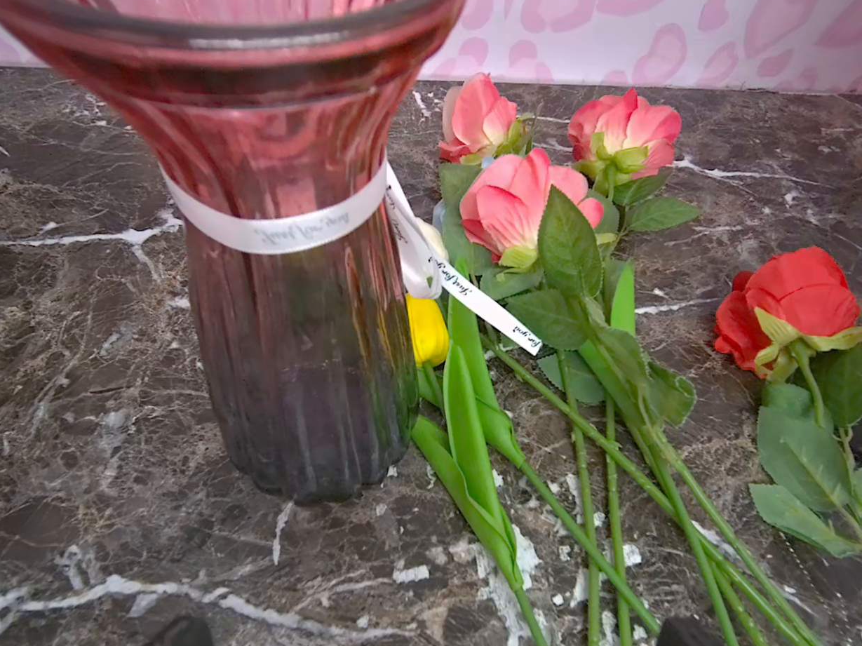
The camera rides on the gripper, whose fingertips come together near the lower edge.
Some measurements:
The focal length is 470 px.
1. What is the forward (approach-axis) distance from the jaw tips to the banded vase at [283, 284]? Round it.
about 7 centimeters
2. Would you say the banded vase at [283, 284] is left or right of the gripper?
left
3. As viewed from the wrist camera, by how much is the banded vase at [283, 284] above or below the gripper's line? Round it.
up 5 centimeters
